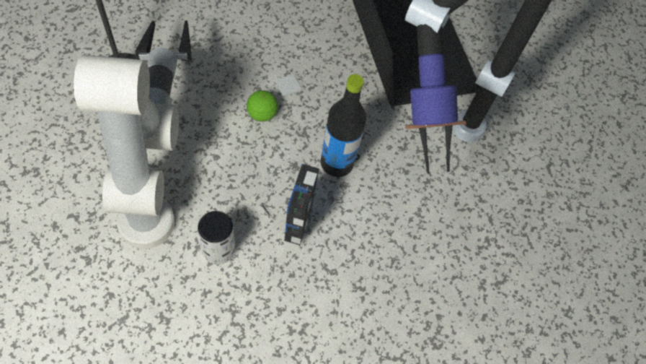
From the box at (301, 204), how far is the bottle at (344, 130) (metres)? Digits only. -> 0.17
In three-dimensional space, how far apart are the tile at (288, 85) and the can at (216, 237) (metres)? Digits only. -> 0.47
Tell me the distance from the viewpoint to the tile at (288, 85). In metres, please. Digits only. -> 1.48
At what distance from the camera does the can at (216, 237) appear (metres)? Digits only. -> 1.17
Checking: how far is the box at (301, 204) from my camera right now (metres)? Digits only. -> 1.16
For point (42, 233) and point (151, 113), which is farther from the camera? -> point (42, 233)
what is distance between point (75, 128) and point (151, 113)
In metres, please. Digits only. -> 0.40
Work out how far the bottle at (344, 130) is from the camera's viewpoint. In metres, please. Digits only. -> 1.22
